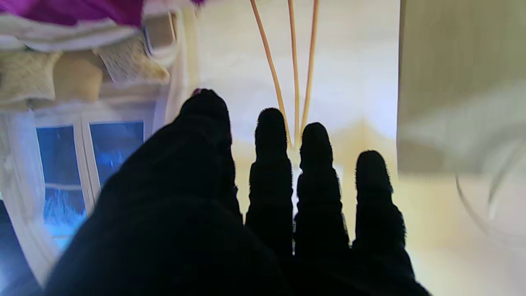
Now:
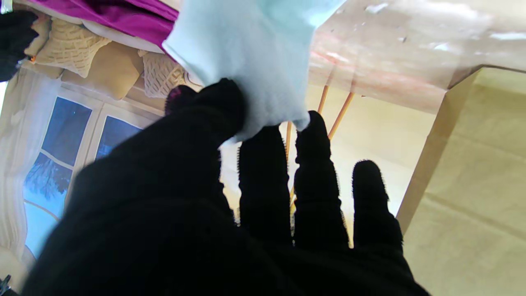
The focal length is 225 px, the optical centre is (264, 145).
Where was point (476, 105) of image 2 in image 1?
out of view
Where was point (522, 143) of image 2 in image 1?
out of view
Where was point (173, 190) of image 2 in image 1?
on the gripper
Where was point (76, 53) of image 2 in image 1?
[34, 78]
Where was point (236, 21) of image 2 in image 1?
out of view
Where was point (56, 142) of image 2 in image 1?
[55, 170]
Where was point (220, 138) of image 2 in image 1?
on the gripper
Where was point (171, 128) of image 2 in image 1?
on the gripper
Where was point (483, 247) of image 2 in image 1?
out of view
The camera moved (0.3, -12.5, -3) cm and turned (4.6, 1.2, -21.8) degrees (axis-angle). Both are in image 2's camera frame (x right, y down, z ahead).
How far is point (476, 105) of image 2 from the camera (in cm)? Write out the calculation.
Match in image 1: out of view, so can't triangulate
Depth by eye ~ 16.0 cm
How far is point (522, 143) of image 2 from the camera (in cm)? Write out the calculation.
Match in image 1: out of view, so can't triangulate
Depth by eye ~ 14.8 cm
